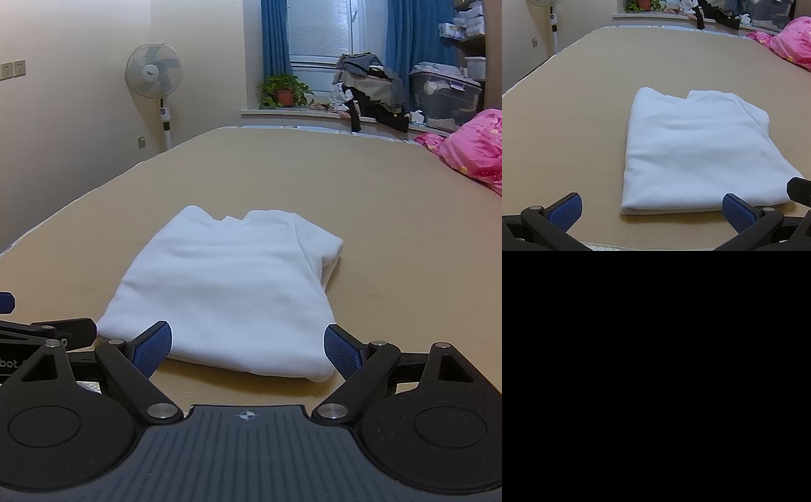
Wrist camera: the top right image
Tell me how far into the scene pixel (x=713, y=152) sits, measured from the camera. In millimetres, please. Approx. 305mm.
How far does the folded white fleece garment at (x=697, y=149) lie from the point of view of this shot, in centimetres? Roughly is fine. Approx. 31cm.
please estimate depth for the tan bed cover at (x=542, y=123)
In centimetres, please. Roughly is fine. Approx. 43cm.
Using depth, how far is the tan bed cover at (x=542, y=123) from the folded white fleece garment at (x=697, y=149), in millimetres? Approx. 336mm.
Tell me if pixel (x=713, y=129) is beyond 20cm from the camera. Yes.
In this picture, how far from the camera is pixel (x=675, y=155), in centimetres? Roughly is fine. Approx. 30cm.
